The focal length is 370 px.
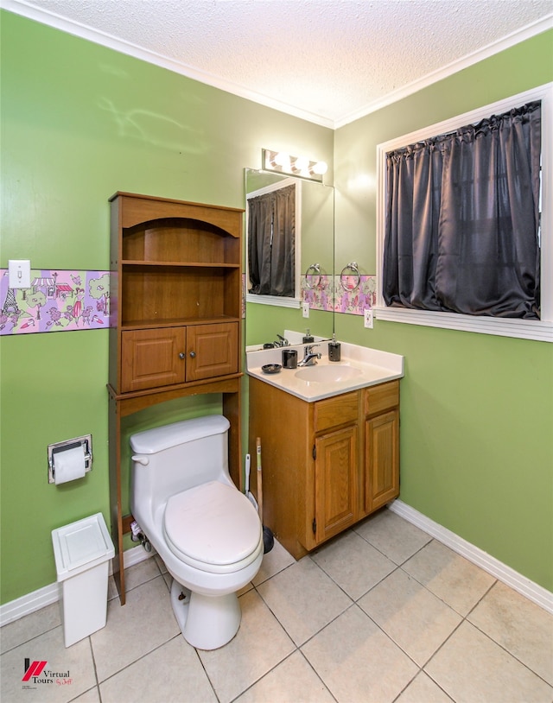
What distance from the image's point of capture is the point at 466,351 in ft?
6.04

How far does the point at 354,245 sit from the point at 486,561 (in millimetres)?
1872

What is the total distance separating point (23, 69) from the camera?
1443 mm

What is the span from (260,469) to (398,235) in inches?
58.6

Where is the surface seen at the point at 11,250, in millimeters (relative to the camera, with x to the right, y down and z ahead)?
(-1049, -402, 1469)

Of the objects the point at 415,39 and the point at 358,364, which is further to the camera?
the point at 358,364

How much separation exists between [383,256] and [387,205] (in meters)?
0.27

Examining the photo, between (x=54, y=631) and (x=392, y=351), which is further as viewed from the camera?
(x=392, y=351)

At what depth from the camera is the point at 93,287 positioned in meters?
1.67

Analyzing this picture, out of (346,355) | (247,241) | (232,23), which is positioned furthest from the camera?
(346,355)

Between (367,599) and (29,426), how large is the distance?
5.48ft

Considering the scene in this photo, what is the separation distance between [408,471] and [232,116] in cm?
223

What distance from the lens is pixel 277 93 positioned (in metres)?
2.05

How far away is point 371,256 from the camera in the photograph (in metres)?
2.25

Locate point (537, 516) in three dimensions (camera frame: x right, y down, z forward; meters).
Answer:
(1.16, 0.73, 1.65)

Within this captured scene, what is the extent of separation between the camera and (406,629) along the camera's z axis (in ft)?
5.03

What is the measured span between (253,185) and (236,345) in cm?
93

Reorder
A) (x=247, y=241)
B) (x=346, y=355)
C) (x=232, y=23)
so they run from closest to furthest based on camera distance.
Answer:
(x=232, y=23)
(x=247, y=241)
(x=346, y=355)

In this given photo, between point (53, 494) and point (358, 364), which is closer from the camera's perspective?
point (53, 494)

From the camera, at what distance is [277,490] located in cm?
198

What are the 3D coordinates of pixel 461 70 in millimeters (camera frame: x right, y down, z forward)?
(877, -1332, 1755)

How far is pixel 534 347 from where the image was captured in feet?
5.24

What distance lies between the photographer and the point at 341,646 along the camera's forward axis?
4.80 feet
